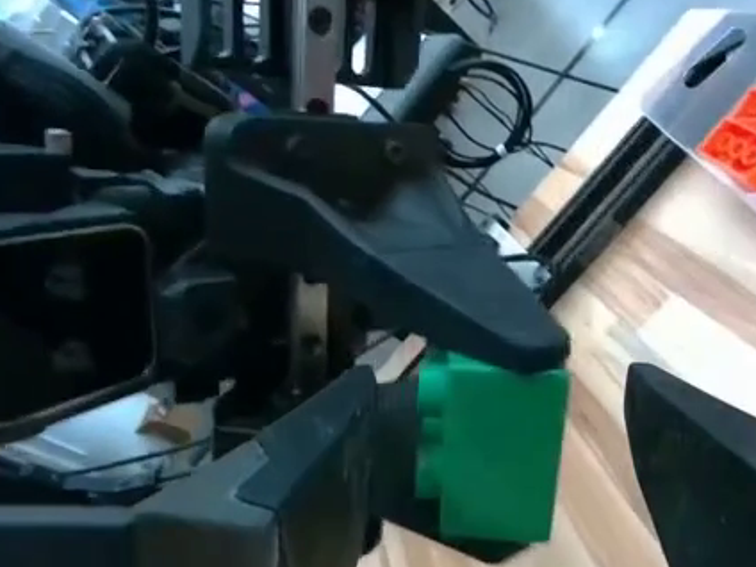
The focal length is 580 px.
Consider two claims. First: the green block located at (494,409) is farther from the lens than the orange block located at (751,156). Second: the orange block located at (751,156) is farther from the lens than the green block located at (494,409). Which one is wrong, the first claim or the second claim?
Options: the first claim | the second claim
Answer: the first claim
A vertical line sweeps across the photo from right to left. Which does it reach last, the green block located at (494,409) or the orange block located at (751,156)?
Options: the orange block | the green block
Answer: the green block
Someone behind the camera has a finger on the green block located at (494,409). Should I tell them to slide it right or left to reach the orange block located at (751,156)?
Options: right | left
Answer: right
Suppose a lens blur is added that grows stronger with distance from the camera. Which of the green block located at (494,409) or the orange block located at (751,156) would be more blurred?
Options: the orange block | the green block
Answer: the orange block
